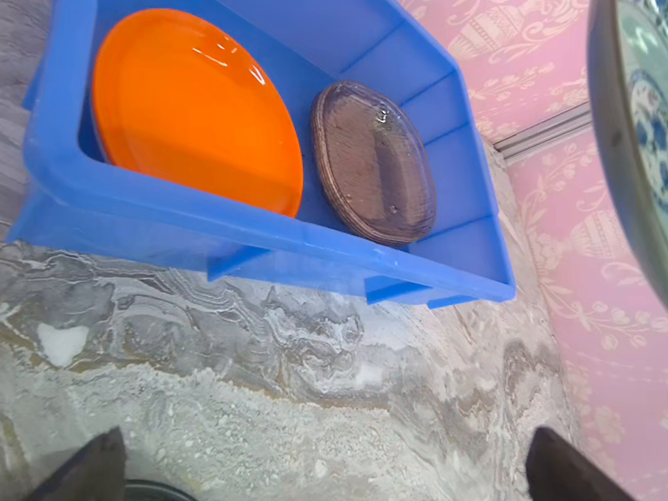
Input: is it lined up with the brownish translucent plate located at (373, 163) within 1 in or not
Output: no
Input: What's the lateral misalignment of the orange plate located at (192, 114) relative to the jaws?
Output: 3.3 in left
Input: Is the orange plate located at (192, 114) still farther away than 20 in along the line the tool tip is pointing?
Output: no
Input: Along the approach axis only, how far from the fingertips to the brownish translucent plate located at (373, 163)?
Output: roughly 12.5 in
